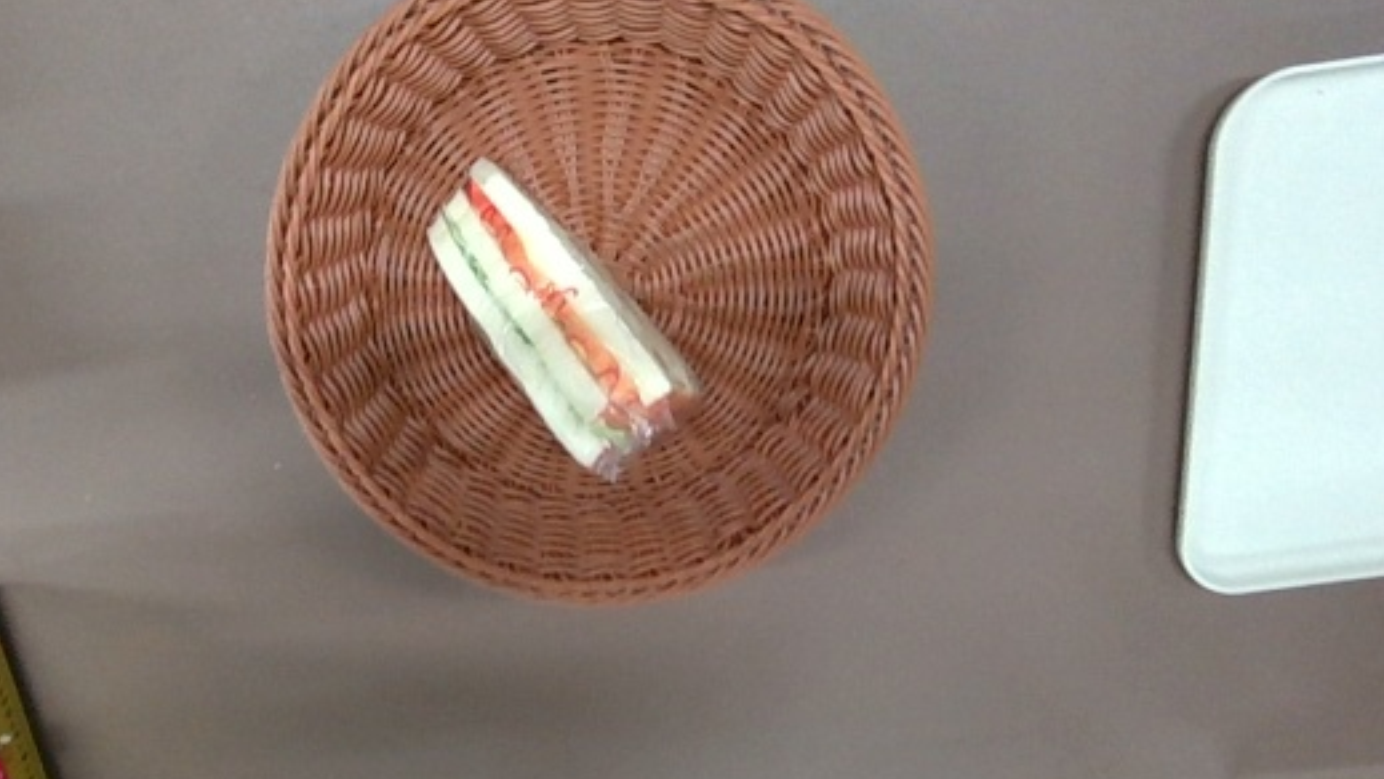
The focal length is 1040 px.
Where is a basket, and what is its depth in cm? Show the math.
Position in the image: (790, 481)
Endpoints: (362, 506), (835, 32)
Size in pixels = √((835 - 362)² + (506 - 32)²) = 670 px
True size ≈ 29.2 cm
Distance = focal length · true size / size in pixels = 1040 · 29.2 / 670 = 45.3 cm
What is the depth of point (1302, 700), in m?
0.594
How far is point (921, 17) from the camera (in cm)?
46.5
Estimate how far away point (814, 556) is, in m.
0.561
